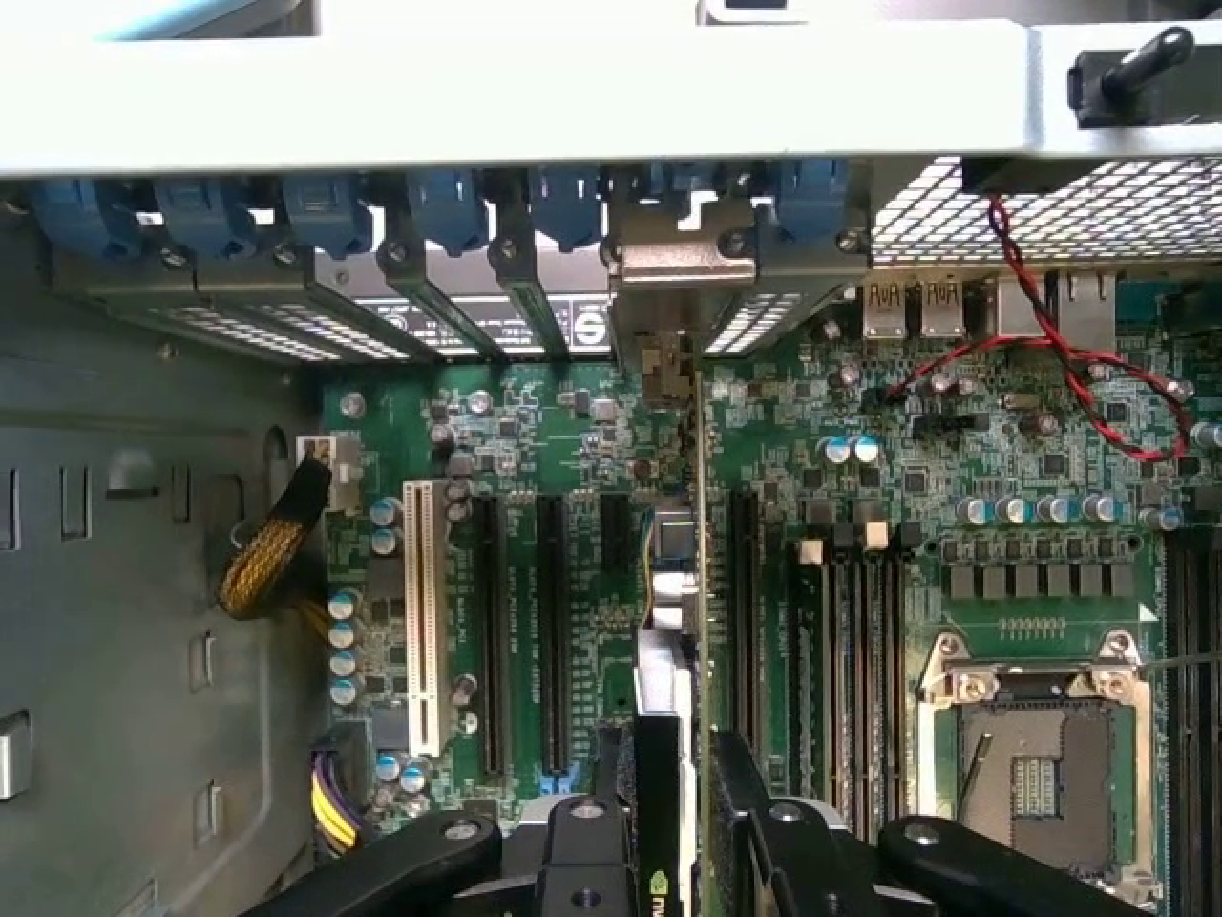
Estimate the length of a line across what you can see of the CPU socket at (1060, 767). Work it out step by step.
True size ≈ 7.7 cm
Edges: (919, 767), (1152, 767)
Size in the image = 1152 - 919 = 233 px
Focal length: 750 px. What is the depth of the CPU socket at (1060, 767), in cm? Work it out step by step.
Depth = focal length · true size / size in the image = 750 · 7.7 / 233 = 24.8 cm
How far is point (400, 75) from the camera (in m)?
0.093
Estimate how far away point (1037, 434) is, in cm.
24.4
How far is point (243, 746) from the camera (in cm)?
20.5
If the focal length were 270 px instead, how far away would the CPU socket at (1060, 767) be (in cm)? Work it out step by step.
Depth = focal length · true size / size in the image = 270 · 7.7 / 233 = 8.9 cm
